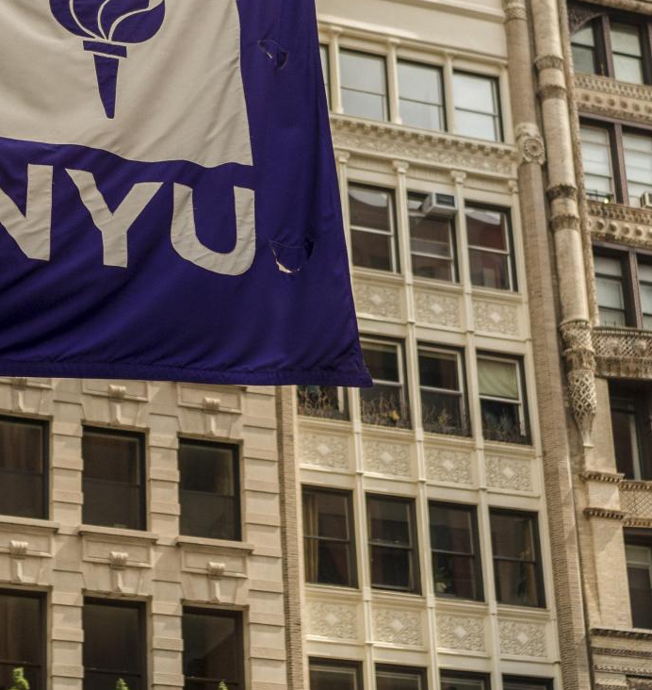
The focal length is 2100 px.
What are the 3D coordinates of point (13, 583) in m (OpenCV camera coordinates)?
(-6.17, 4.72, 41.62)

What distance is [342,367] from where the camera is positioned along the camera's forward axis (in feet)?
59.2

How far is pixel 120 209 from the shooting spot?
17108 mm

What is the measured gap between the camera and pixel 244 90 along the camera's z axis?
18.2 metres

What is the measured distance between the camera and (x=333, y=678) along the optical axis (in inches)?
1754

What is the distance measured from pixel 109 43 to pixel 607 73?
124 feet

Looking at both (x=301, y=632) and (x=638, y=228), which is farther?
(x=638, y=228)

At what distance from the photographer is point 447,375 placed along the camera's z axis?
4866cm

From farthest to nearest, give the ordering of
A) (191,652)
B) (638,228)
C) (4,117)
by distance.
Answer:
(638,228)
(191,652)
(4,117)

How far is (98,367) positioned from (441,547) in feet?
102

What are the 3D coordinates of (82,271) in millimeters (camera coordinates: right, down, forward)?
(-1942, -590, 16704)

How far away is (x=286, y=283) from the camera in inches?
706

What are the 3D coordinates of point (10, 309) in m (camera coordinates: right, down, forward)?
(-2.44, -0.27, 16.24)

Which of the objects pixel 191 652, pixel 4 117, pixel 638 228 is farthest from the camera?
pixel 638 228

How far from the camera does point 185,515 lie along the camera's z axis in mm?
44304

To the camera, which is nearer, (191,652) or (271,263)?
(271,263)

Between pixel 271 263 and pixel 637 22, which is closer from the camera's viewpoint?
pixel 271 263

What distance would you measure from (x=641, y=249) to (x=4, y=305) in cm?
3748

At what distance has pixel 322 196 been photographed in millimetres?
18481

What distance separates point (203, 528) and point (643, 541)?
36.4 feet

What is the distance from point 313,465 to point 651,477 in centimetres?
890

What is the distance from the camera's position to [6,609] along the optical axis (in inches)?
1642

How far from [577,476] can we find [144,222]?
32.2m
